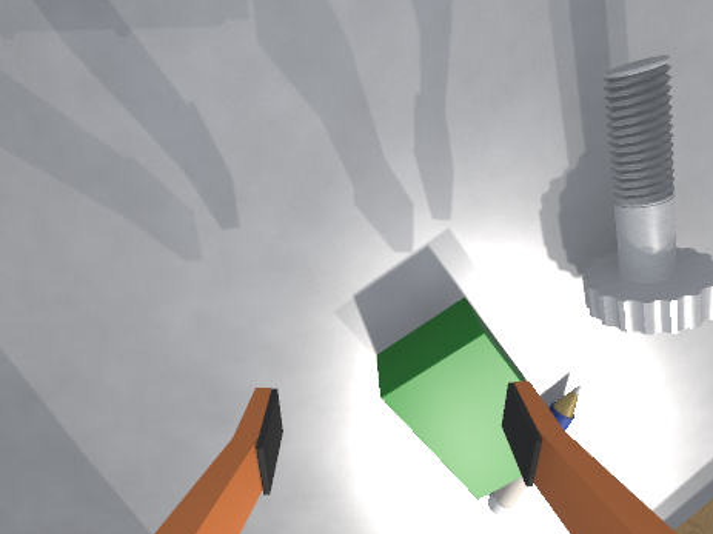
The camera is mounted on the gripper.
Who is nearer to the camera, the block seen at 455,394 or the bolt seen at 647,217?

the bolt

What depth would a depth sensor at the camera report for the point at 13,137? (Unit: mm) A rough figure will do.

175 mm

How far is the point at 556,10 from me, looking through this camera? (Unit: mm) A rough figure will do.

159 mm

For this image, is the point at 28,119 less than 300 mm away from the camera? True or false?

true

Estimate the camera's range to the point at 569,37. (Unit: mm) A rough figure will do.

163 mm

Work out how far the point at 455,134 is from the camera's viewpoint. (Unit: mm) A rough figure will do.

176 mm

